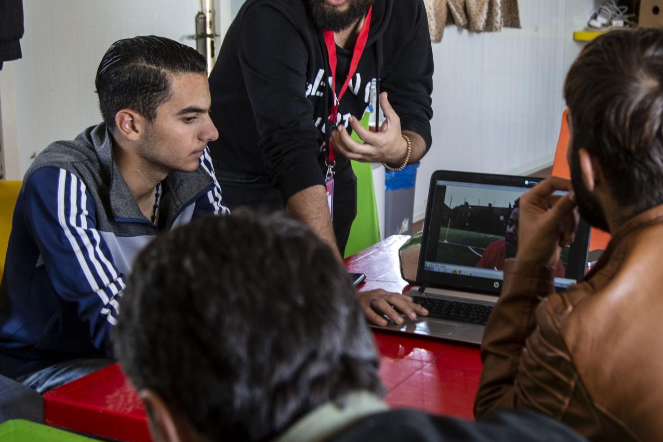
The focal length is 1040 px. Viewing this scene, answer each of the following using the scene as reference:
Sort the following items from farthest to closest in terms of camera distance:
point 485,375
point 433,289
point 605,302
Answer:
point 433,289, point 485,375, point 605,302

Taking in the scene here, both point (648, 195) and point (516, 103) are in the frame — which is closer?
point (648, 195)

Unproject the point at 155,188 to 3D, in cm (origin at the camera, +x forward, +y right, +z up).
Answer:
(228, -38, 7)

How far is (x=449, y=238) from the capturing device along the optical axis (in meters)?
2.21

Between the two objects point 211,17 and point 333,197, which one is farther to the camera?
point 211,17

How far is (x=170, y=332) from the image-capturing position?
0.84 metres

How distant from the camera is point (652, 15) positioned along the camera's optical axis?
7.17m

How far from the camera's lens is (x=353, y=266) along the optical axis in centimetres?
250

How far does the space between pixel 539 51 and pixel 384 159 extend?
15.0ft

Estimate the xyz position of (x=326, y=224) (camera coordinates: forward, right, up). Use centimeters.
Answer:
(237, -1, -1)

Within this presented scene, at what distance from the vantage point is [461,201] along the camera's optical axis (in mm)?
2195

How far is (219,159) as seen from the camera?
278cm

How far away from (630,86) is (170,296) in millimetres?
714

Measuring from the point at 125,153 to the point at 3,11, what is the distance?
45.0 inches

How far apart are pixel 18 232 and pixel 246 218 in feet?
4.34

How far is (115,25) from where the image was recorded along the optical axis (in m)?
3.85

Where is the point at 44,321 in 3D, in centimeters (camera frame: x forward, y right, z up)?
(215, -58, -20)

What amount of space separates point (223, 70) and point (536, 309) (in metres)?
1.64

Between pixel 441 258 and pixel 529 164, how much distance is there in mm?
5122

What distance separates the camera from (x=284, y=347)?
0.82 metres

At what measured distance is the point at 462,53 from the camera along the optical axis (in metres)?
5.86

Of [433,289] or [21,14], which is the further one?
[21,14]

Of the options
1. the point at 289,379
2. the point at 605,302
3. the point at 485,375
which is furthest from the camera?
the point at 485,375
